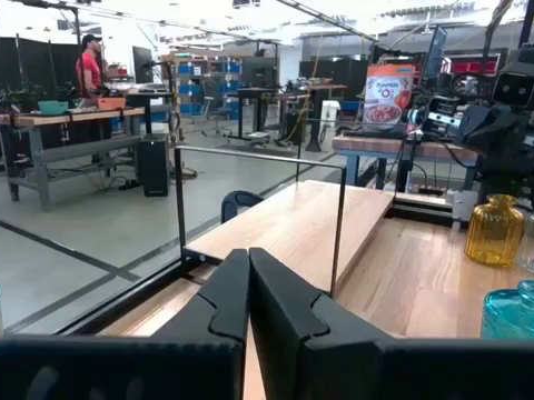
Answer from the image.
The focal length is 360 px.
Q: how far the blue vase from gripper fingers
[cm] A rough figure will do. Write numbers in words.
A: Thirty centimetres.
